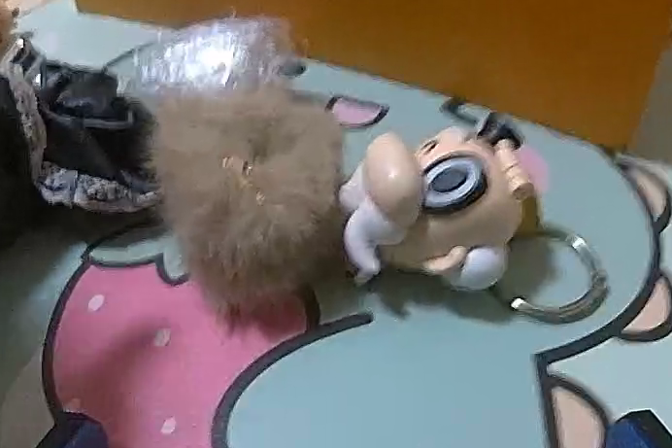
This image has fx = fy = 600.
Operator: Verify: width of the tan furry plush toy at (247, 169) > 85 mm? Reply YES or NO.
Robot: NO
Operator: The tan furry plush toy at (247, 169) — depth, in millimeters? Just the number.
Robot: 122
